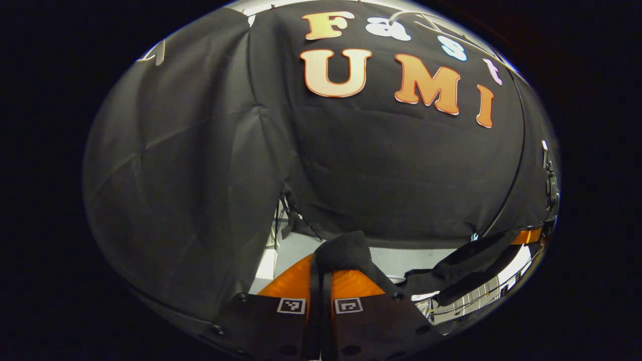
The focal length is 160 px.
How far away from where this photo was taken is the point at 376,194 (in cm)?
94.4

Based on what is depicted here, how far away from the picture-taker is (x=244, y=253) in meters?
0.764

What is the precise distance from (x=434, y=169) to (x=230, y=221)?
1.149 m

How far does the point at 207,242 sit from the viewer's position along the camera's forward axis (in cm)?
52.7

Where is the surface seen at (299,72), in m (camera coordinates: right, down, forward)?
(-0.113, -0.668, 0.663)

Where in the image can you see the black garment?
(346, 250)

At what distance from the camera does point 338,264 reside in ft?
0.392

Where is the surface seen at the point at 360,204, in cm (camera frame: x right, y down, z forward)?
(26.2, 16.3, 101.7)

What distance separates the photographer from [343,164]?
0.900m

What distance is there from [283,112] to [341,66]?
0.437m

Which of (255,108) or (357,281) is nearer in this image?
(357,281)

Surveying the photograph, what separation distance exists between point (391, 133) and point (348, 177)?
0.379 m

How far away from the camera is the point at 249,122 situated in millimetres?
760

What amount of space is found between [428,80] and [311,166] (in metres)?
0.891

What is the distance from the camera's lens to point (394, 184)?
87.3 cm

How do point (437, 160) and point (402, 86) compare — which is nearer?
point (402, 86)

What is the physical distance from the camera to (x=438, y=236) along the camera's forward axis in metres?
0.974

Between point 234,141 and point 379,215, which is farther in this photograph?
point 379,215
